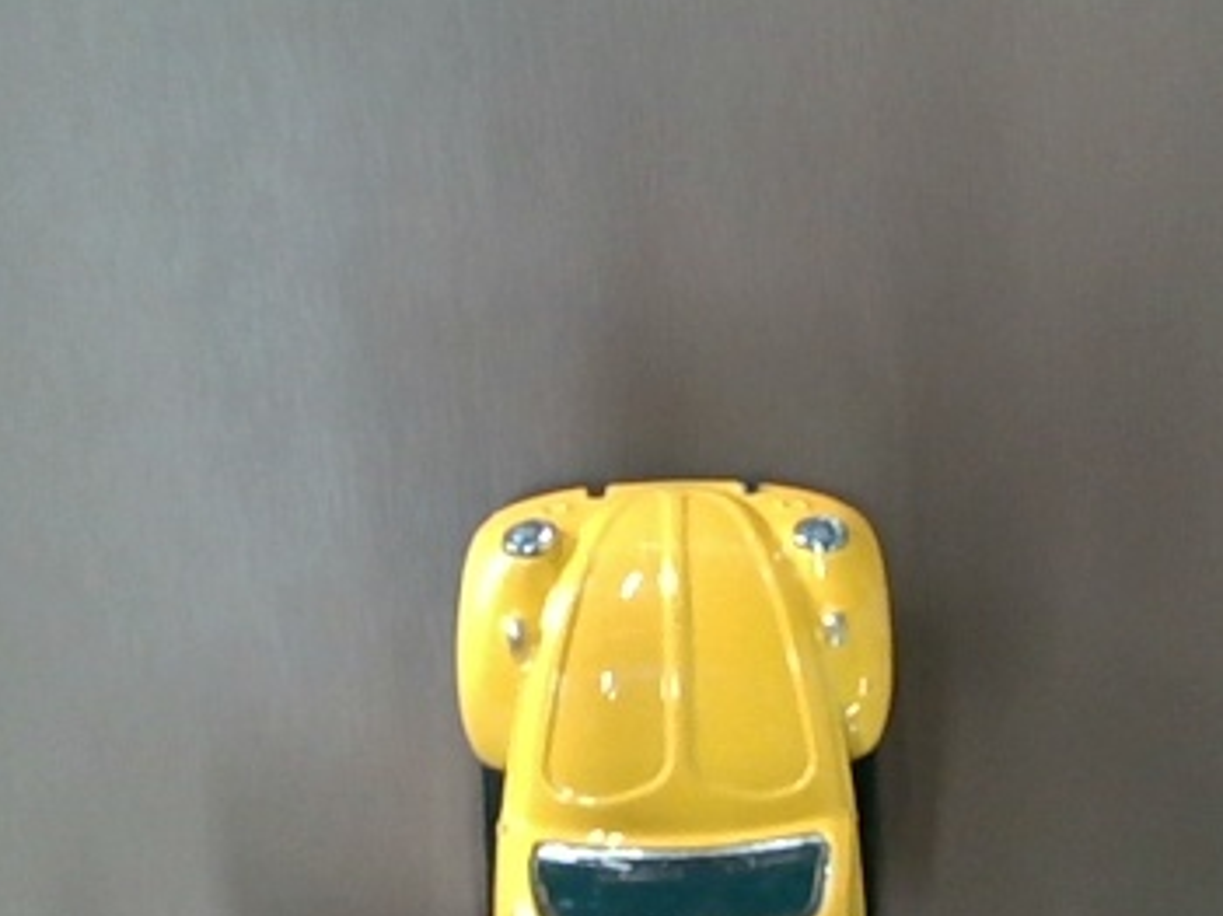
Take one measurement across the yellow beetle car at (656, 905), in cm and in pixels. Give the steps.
True size ≈ 3.5 cm
Endpoints: (494, 905), (864, 905)
Size in pixels = 864 - 494 = 370 px
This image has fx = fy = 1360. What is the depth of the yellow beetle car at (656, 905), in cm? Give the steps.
Depth = focal length * true size / size in pixels = 1360 * 3.5 / 370 = 12.9 cm
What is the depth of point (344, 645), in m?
0.158
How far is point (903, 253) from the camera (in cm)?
15.9
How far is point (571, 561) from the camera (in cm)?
13.6
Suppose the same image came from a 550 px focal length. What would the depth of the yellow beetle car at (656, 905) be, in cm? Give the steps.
Depth = focal length * true size / size in pixels = 550 * 3.5 / 370 = 5.2 cm
